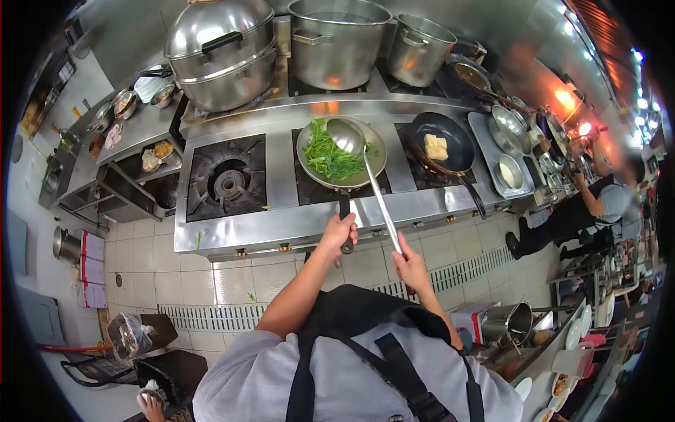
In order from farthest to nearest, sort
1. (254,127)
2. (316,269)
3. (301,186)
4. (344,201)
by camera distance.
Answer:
1. (254,127)
2. (301,186)
3. (344,201)
4. (316,269)

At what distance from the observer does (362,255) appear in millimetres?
1371

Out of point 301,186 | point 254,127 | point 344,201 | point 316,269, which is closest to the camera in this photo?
point 316,269

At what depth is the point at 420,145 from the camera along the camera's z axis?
77.3cm

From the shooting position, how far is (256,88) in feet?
2.139

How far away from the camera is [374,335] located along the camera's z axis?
0.259 m

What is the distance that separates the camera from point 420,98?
96.8cm

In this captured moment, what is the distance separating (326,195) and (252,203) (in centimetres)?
24.2

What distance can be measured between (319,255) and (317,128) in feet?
1.455

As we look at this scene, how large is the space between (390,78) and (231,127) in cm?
70.4

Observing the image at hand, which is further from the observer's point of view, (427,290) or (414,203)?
(414,203)

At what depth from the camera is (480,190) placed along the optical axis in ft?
2.605

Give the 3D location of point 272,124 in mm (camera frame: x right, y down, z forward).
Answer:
(-270, -325, 767)

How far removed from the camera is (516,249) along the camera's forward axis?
160.5cm

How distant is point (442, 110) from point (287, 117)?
0.753 m

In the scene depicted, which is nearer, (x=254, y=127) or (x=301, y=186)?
(x=301, y=186)

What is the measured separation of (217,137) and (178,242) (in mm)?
429

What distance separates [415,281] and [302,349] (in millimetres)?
341

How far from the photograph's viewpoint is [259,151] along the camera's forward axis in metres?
0.713

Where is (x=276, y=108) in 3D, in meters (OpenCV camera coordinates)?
(-0.255, -0.387, 0.753)

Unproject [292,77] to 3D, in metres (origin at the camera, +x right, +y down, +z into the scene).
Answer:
(-0.209, -0.548, 0.769)

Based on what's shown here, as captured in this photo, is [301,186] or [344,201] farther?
[301,186]

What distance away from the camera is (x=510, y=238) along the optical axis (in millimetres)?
1606
